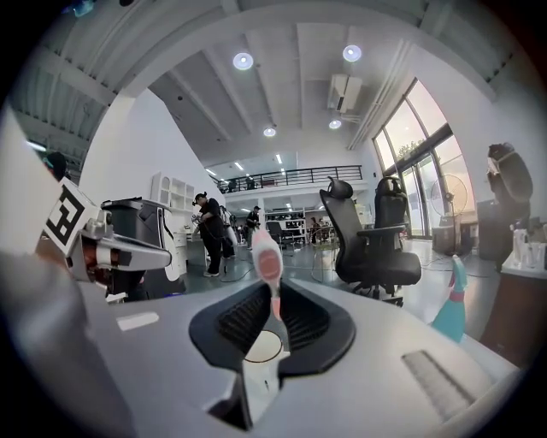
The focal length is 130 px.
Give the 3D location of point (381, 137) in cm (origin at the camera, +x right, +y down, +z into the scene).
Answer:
(421.0, -317.1, 381.5)

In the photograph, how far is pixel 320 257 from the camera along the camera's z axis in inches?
117.52

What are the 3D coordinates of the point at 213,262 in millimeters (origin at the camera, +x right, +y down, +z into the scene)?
(-1120, 812, 2081)

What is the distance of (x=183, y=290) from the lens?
118.4cm

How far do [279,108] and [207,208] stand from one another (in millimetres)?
5393

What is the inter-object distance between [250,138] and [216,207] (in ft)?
17.755

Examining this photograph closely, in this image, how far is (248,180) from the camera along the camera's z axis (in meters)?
6.465

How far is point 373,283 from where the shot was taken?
1.942ft

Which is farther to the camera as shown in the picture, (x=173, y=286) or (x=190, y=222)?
(x=190, y=222)

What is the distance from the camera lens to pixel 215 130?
5.314 metres

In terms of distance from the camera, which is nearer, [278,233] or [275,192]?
[278,233]

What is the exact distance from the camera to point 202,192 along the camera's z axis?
3310mm

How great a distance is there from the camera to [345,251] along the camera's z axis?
770 millimetres

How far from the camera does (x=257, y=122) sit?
212.18 inches

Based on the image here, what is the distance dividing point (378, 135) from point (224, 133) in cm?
694.7

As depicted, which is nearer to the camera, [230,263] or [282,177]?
[230,263]

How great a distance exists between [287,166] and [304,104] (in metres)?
2.990

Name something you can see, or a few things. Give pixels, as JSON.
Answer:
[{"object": "cup", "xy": [261, 346]}, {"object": "toothbrush", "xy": [267, 262]}]
